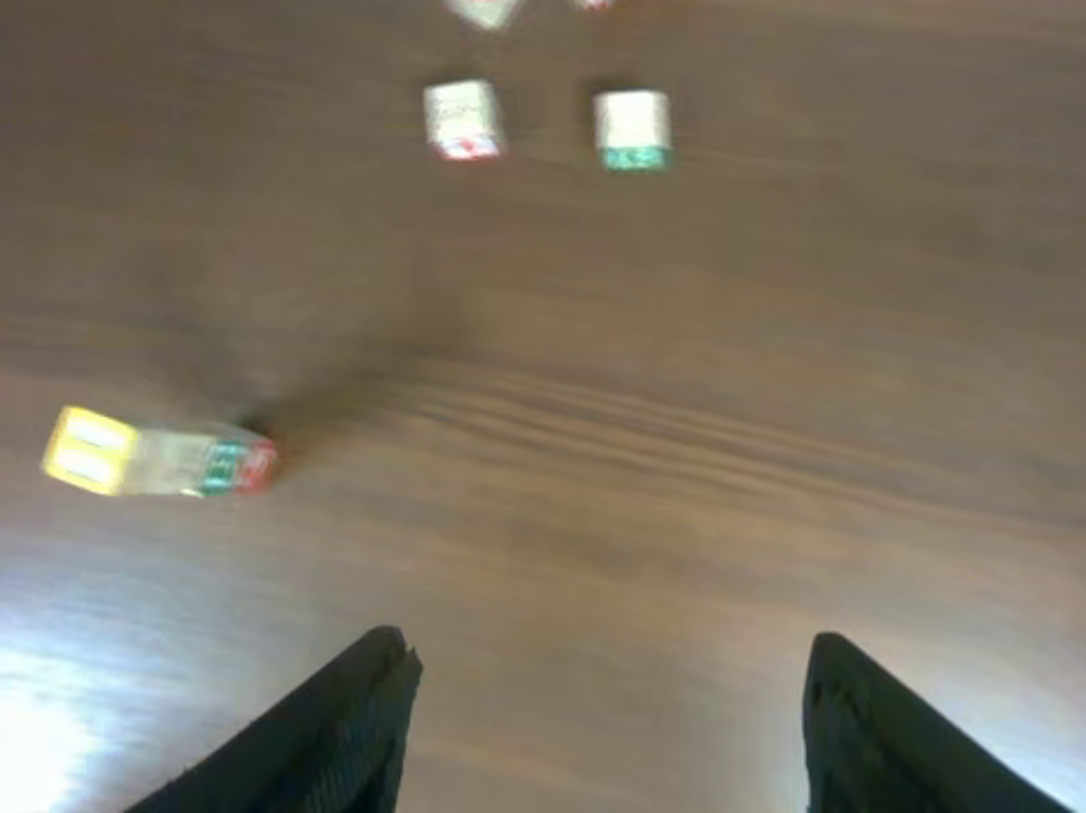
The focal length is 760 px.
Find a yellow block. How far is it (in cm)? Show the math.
Position in the image: (92, 441)
Edge pixels: (78, 486), (102, 415)
Size in pixels = sqrt((102 - 78)**2 + (486 - 415)**2) = 75 px
Physical size ~ 3.1 cm
Depth = focal length * physical size / size in pixels = 760 * 3.1 / 75 = 31.4 cm
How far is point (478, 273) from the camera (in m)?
0.436
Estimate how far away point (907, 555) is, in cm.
39.9
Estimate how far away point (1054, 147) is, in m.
0.418
